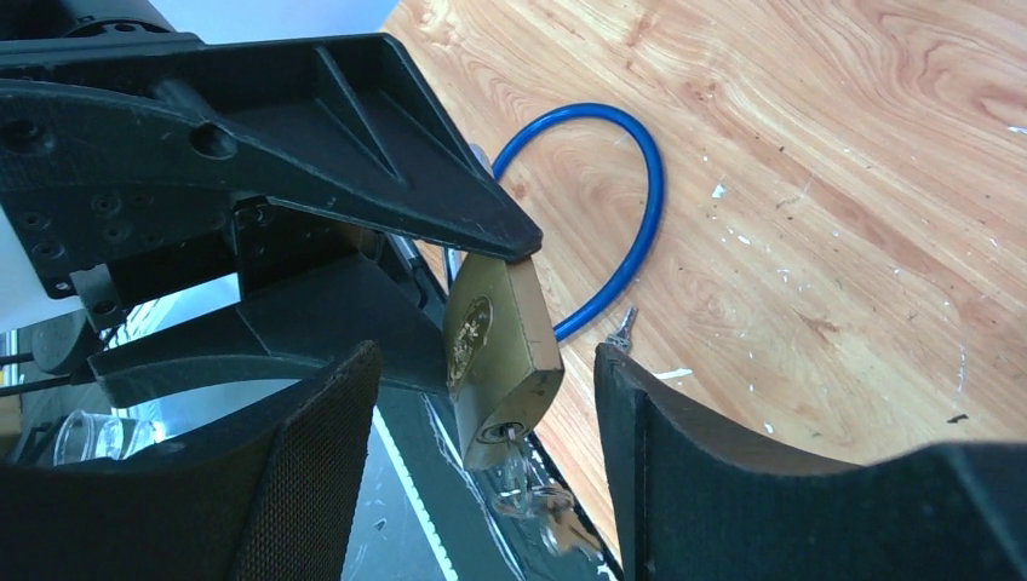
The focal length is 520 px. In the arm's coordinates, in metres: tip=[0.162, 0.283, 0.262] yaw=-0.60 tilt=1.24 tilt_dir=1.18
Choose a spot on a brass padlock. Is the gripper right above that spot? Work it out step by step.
Brass padlock: at (504, 360)
Going straight down, the gripper lands at: (487, 355)
Gap right in the image ~ 0.012 m
Gap up in the image ~ -0.004 m
Image right, in the arm's axes = (cos(yaw), sin(yaw)) = (cos(-0.60), sin(-0.60)) = (0.825, -0.565)
Image up, in the arm's axes = (-sin(yaw), cos(yaw)) = (0.565, 0.825)
Move = gap right * image right + gap up * image up = 0.012 * (0.825, -0.565) + (-0.004) * (0.565, 0.825) = (0.008, -0.010) m
Goal = tip + move = (0.162, 0.283) + (0.008, -0.010) = (0.170, 0.273) m
Distance to move = sqrt(0.008**2 + (-0.010)**2) = 0.013 m
Lined up (within 0.02 m)? 0.013 < 0.02, so yes
